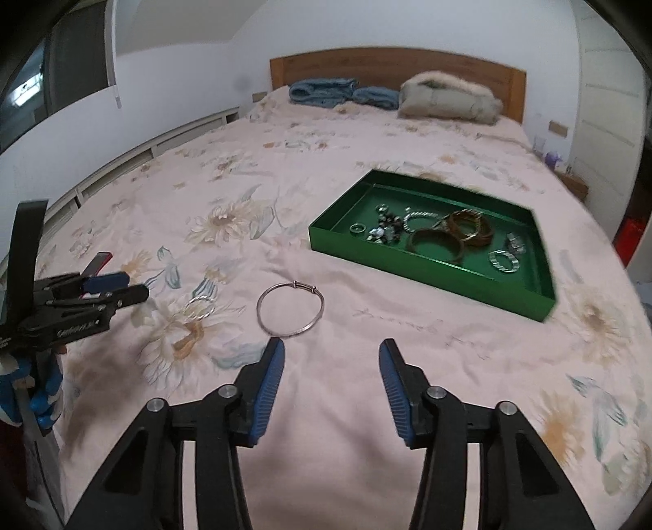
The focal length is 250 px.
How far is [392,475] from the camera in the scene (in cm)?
13.2

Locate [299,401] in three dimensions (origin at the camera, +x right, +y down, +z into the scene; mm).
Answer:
(-25, 96, 178)

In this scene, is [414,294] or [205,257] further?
[205,257]

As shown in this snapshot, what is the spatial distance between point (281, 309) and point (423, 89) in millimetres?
1318

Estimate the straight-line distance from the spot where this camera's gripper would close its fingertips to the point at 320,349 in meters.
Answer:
0.09

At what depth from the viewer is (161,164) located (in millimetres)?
825

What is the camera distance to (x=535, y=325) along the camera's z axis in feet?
0.64

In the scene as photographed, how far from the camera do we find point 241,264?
29.9 centimetres

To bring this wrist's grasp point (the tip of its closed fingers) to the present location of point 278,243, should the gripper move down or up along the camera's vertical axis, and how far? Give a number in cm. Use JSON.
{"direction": "up", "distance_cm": 8.1}

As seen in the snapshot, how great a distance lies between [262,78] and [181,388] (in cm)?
230.4

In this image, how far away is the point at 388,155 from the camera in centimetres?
57.1

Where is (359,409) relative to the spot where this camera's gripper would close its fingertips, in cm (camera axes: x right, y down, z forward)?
(1.9, 6.3, 4.2)

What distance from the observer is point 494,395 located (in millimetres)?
158

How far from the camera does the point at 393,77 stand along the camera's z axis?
1238mm

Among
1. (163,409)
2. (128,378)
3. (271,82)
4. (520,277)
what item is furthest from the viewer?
(271,82)

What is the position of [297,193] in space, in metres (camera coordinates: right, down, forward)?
(-0.061, -0.149, 0.425)

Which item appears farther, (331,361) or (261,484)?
(331,361)

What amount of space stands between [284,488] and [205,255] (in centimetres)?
29.5

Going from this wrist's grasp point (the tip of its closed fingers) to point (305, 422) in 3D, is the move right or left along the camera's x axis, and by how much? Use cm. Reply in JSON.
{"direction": "left", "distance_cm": 2.1}

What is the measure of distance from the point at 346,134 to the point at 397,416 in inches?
35.17

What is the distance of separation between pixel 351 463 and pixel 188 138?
2.17 meters

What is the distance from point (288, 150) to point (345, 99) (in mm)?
893

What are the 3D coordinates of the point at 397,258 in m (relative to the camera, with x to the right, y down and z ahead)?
(0.068, -0.020, 0.256)

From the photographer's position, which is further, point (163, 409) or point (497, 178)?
point (497, 178)

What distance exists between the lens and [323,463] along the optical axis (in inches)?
5.61

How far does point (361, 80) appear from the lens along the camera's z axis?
52.29 inches

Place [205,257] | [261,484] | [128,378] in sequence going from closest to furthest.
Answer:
1. [261,484]
2. [128,378]
3. [205,257]
